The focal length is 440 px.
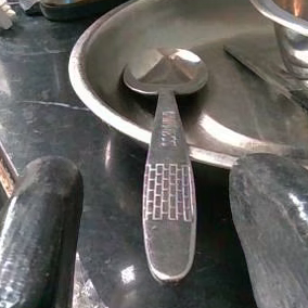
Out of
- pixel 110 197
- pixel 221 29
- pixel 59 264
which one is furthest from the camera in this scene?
pixel 221 29

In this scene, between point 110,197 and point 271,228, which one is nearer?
point 271,228

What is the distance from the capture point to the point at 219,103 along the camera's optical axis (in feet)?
0.654

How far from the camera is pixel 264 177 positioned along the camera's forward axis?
8.7 cm

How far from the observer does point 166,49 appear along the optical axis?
0.755 feet

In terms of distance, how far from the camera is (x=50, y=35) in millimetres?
294

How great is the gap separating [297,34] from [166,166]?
0.079 metres

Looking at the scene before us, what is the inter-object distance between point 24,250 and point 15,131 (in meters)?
0.147

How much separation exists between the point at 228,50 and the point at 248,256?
0.493 ft

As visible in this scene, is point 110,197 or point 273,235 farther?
point 110,197

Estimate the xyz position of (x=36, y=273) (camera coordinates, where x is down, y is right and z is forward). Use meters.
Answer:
(0.017, -0.016, 0.058)

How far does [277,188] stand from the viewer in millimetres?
81

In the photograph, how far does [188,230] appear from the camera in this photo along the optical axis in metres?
0.099

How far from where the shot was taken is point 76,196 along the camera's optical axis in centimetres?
8.6

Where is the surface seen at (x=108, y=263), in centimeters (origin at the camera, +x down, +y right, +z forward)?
(3.3, -1.4, 13.1)

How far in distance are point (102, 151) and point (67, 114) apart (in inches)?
1.46

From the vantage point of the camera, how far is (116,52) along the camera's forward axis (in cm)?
21.3
